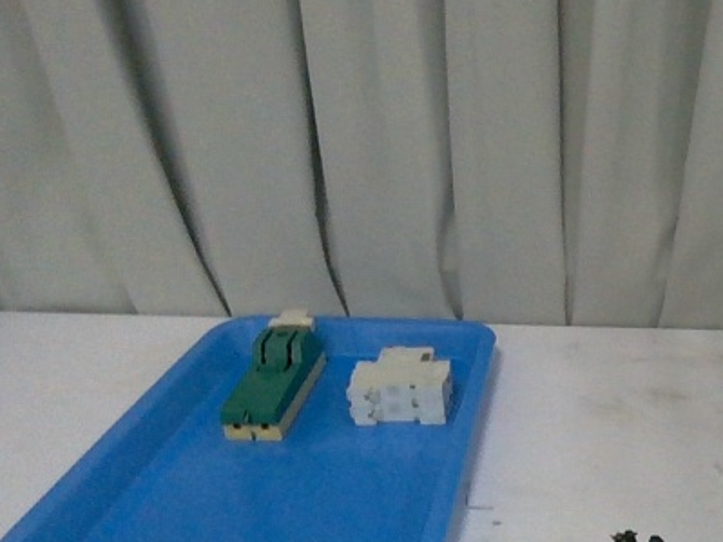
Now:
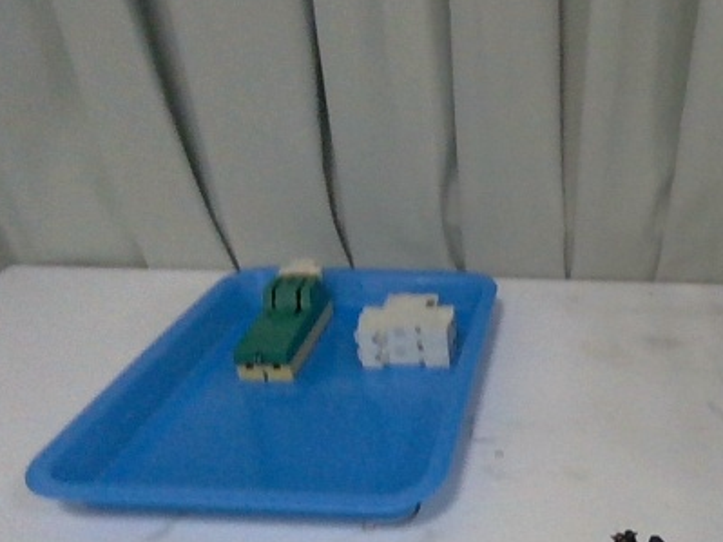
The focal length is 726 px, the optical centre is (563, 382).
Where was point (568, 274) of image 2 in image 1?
[568, 320]
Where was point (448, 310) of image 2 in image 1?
[444, 365]
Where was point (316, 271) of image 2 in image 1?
[308, 321]
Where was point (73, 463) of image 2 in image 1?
[45, 540]
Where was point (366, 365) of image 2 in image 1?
[359, 423]
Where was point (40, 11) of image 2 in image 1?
[24, 57]
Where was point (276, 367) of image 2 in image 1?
[264, 426]
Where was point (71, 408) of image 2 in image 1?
[49, 471]
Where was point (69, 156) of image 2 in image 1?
[54, 202]
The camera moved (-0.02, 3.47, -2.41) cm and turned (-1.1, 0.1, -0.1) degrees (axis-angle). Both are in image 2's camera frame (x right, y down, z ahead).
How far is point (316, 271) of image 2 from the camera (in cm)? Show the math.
In image 1: (308, 321)
Lens distortion: small
Without the rotation = (308, 321) rotated by (1.1, -0.1, 0.1) degrees = (306, 306)
Parallax in y = 306 − 271 = 35 px
Pixels from centre = 306 − 382 = -76 px
Depth = (focal length × move down − pixels from centre × move ahead) ÷ parallax = (726 × 3.47 − (-76) × (-2.41)) ÷ 35 = (2519.22 − 183.16) ÷ 35 = 2336.06 ÷ 35 = 66.7 cm
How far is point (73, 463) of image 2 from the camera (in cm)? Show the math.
In image 1: (45, 540)
Lens distortion: small
Without the rotation = (45, 540) rotated by (1.1, -0.1, 0.1) degrees = (45, 525)
Parallax in y = 525 − 463 = 62 px
Pixels from centre = 525 − 382 = 143 px
Depth = (focal length × move down − pixels from centre × move ahead) ÷ parallax = (726 × 3.47 − 143 × (-2.41)) ÷ 62 = (2519.22 − (-344.63)) ÷ 62 = 2863.85 ÷ 62 = 46.2 cm
